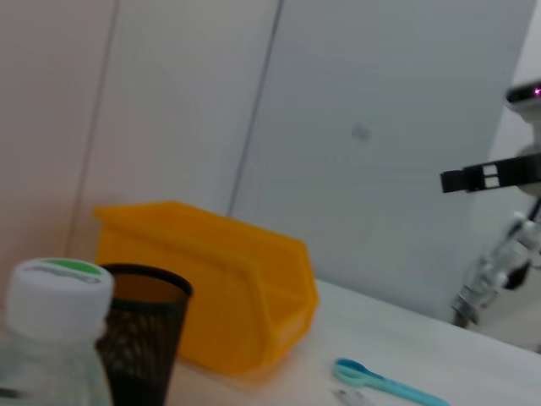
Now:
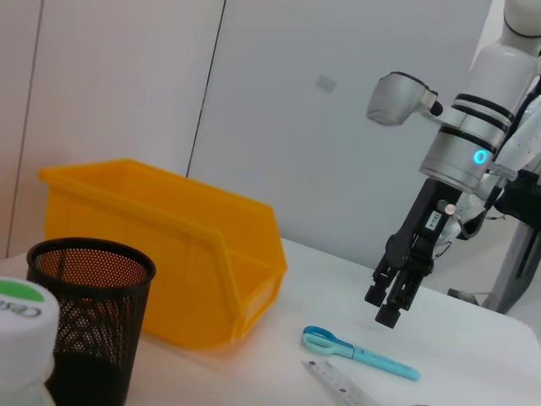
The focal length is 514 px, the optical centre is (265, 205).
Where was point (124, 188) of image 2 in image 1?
[168, 225]
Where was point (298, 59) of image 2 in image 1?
[332, 109]
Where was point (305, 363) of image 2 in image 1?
[335, 392]
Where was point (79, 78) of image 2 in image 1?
[131, 128]
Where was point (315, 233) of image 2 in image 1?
[351, 274]
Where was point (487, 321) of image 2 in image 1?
[526, 363]
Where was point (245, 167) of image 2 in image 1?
[282, 211]
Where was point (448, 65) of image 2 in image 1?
[476, 111]
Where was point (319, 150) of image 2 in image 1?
[353, 193]
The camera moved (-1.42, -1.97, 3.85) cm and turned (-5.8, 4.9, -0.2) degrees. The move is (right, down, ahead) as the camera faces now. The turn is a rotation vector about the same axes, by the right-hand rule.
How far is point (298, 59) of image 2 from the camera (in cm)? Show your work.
Match in image 1: (332, 109)
Lens distortion: small
Corrected for the turn = (332, 109) rotated by (5.8, -4.9, 0.2) degrees = (289, 55)
Parallax in x = 289 − 298 = -9 px, too small to triangulate
Depth by eye ≈ 83.2 cm
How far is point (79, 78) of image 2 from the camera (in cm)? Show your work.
Match in image 1: (131, 128)
Lens distortion: small
Corrected for the turn = (131, 128) rotated by (5.8, -4.9, 0.2) degrees = (80, 70)
Parallax in y = 70 − 78 = -8 px, too small to triangulate
Depth by eye ≈ 56.4 cm
